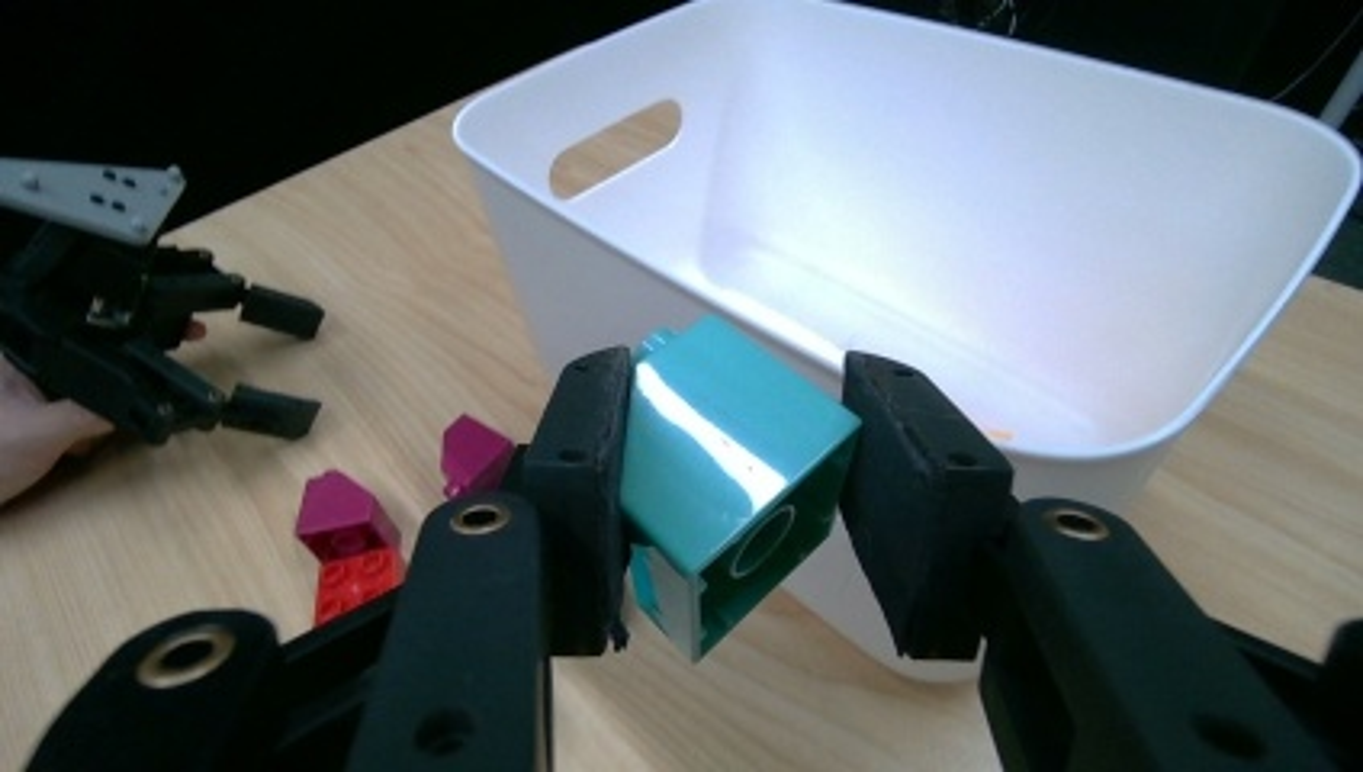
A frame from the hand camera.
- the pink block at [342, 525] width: 34 mm.
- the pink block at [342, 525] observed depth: 283 mm.
